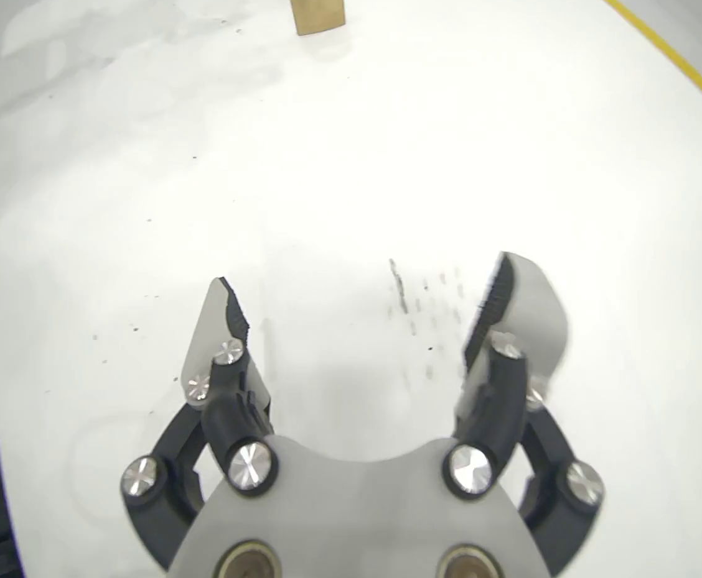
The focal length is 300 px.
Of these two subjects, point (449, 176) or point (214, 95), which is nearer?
point (449, 176)

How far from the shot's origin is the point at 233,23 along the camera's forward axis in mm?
255

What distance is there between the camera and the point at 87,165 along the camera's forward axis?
8.83 inches

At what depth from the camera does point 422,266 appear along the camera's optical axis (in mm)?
182

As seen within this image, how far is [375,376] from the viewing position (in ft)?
0.550

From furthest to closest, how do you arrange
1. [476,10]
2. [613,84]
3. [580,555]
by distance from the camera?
[476,10] → [613,84] → [580,555]

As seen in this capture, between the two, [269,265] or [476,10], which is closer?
[269,265]

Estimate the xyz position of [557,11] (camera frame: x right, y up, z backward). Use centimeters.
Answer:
(19.6, 26.0, -23.4)

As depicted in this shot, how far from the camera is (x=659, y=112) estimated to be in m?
0.201

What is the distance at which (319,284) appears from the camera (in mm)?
183

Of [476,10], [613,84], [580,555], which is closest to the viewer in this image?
[580,555]

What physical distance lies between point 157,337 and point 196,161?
0.131m

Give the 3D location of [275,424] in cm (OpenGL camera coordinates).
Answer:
(-3.9, -7.3, -16.6)

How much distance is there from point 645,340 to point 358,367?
167mm

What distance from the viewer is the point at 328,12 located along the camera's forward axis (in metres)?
0.229

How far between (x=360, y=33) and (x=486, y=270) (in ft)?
0.777

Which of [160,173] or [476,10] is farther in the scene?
[476,10]

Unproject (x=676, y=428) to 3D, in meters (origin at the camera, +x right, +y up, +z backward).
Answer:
(0.179, -0.079, -0.151)

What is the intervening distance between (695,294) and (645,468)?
0.366 feet

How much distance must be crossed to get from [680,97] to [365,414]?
34.9 centimetres

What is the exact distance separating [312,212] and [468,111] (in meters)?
0.143

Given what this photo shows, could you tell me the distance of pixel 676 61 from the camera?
1128mm

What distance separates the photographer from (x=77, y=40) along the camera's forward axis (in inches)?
10.70
